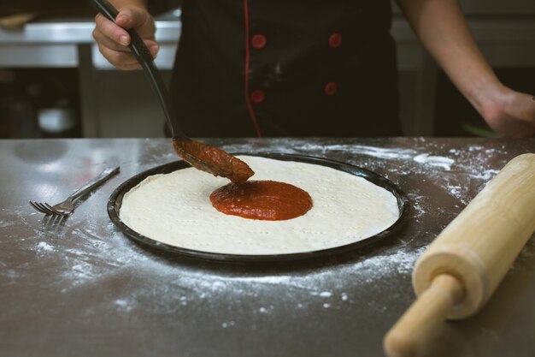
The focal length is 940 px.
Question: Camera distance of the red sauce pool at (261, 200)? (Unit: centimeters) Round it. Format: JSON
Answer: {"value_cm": 114}

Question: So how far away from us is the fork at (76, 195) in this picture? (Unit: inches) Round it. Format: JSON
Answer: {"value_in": 47}

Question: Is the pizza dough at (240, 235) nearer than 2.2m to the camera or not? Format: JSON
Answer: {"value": true}

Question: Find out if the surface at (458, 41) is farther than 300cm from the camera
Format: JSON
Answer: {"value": false}

